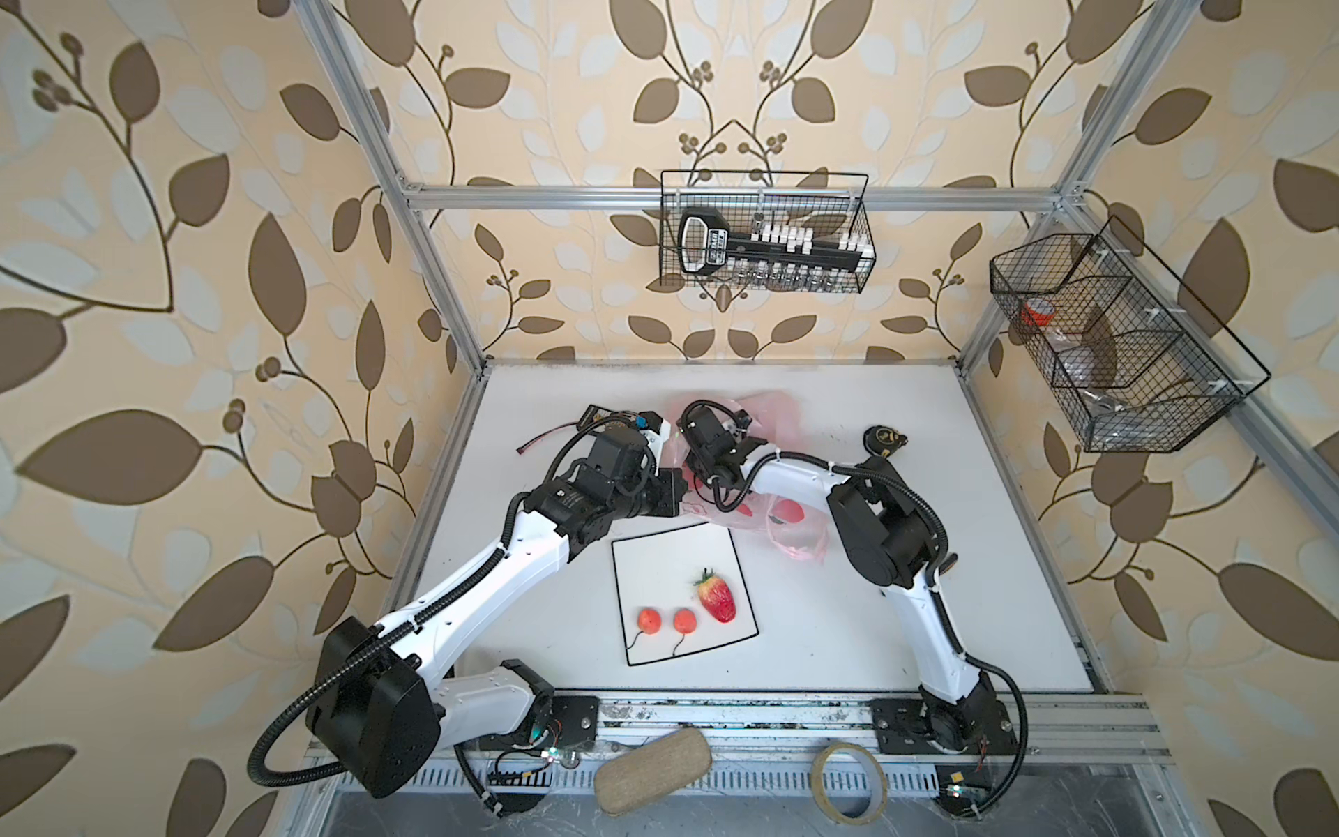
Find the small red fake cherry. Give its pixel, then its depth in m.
(685, 620), 0.815 m
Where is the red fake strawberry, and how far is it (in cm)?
(717, 599), 82.8 cm
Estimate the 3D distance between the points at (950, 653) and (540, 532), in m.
0.509
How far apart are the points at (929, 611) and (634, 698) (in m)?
0.457
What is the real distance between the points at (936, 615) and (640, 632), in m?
0.443
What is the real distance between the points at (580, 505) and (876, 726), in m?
0.558
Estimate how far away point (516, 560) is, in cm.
50.2
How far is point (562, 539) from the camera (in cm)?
53.3
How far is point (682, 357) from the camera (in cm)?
126.2
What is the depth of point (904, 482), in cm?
60.6
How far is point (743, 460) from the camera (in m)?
0.745
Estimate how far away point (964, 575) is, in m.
0.887
